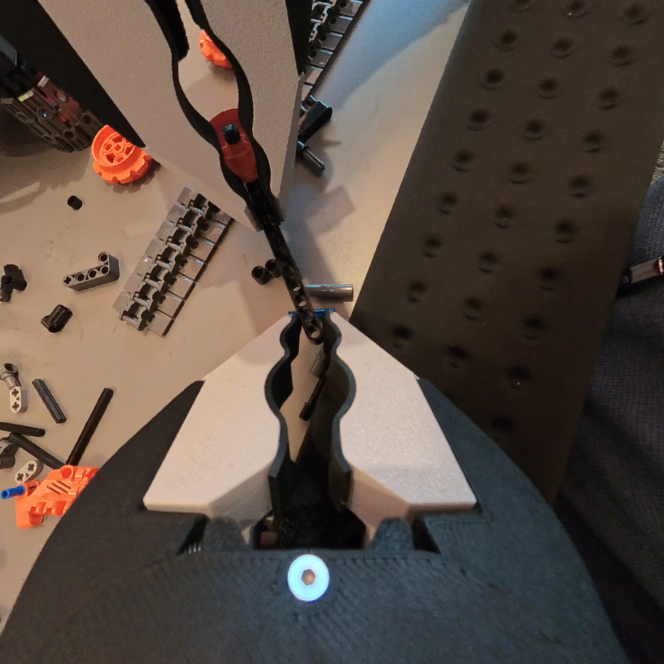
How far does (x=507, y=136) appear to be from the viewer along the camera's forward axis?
0.517 feet

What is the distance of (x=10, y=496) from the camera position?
0.152 metres

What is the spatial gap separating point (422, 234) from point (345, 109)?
0.101 metres

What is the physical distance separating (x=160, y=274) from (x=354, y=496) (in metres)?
0.168

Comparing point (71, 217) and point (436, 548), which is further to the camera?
point (71, 217)

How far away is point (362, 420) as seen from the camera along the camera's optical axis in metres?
0.081

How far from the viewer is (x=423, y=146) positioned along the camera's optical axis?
0.551ft

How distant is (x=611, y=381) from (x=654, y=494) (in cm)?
4.8

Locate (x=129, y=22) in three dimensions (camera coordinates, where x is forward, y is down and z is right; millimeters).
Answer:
(93, -86, -57)

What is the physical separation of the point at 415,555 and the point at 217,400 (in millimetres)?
58

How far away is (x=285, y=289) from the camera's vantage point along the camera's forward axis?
6.92 inches

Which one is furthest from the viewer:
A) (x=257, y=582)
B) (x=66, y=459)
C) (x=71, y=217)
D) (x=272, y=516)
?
(x=71, y=217)

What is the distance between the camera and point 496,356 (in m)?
0.136

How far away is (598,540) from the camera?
0.546 ft

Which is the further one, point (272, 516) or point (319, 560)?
point (272, 516)

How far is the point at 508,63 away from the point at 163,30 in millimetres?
152

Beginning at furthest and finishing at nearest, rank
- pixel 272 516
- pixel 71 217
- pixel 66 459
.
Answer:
pixel 71 217 → pixel 66 459 → pixel 272 516

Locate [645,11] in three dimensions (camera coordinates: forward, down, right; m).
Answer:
(0.164, -0.141, 0.137)

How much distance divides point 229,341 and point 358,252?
8.3 cm

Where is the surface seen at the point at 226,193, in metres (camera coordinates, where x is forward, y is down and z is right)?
(0.139, -0.058, -0.045)

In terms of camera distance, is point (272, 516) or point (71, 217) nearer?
point (272, 516)

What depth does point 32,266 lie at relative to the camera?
199 millimetres

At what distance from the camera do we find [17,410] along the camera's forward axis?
0.570 feet
